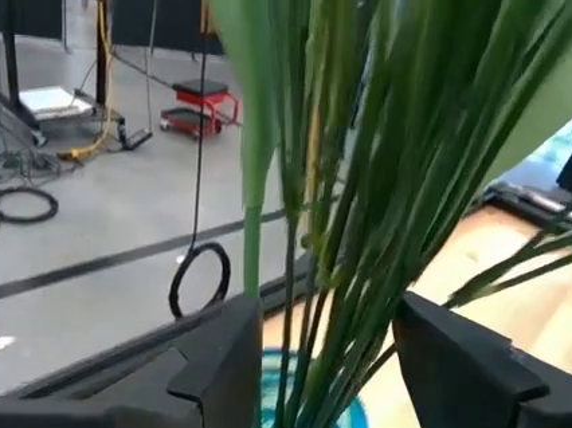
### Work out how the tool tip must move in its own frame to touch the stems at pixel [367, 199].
It's 0.6 centimeters to the right, 3.3 centimeters up and 0.7 centimeters back.

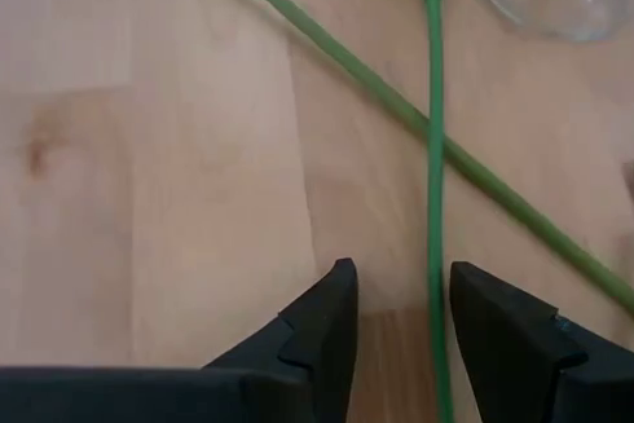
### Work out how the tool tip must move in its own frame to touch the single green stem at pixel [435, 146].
It's 0.9 centimeters to the right, 3.4 centimeters up and 1.6 centimeters forward.

